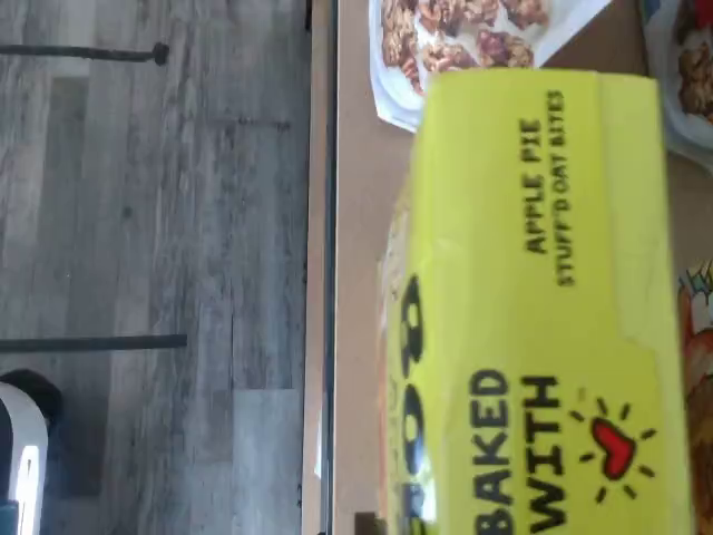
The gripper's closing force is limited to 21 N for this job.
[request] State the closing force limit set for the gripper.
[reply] The gripper's closing force is limited to 21 N.
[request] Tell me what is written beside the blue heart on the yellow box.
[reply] The heart is red; it says "BAKED WITH".
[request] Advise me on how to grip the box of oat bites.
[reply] Grip it gently by two opposite sides so the thin packaging doesn't get crushed.
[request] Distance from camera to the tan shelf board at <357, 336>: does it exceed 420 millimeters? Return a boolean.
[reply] False
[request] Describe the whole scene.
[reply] A yellow package of apple pie oat bites is held up close to the camera, above a brown surface with other food packages on it. To the left, past the edge of that surface, is a grey wood-look floor with dark bars and a white and black object at the lower left.
